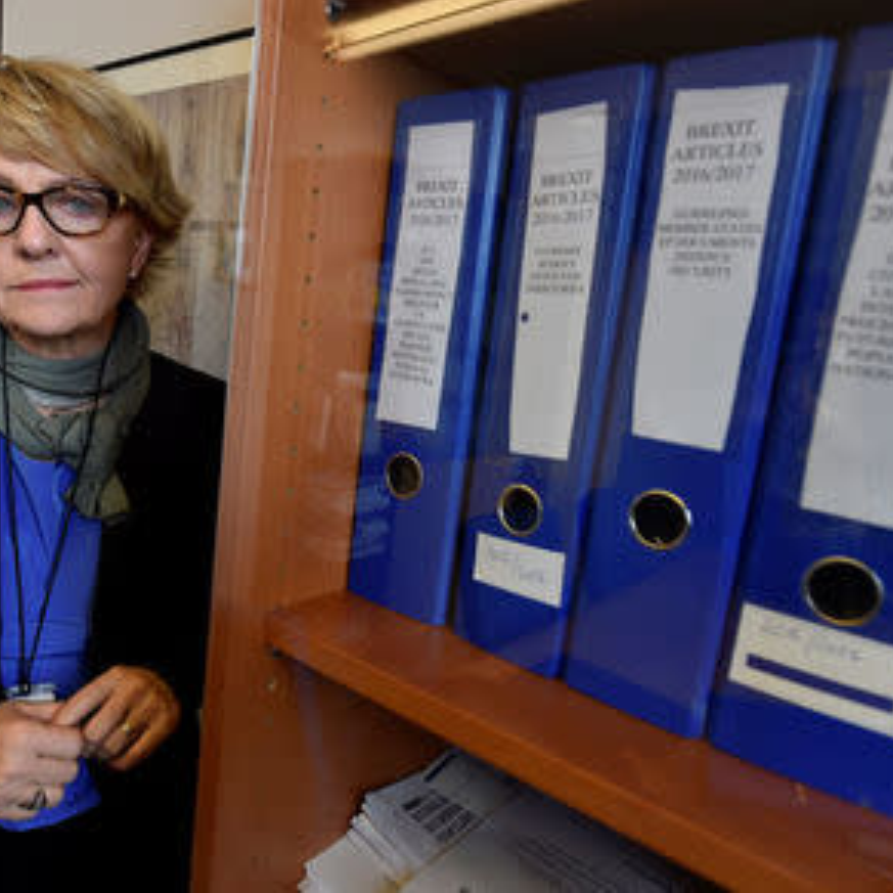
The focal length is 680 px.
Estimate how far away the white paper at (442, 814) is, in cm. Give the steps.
Edges: (376, 854), (487, 765)
Real size ≈ 13.5 cm
Size in pixels = √((487 - 376)² + (854 - 765)²) = 142 px
Distance = focal length · real size / size in pixels = 680 · 13.5 / 142 = 64.6 cm
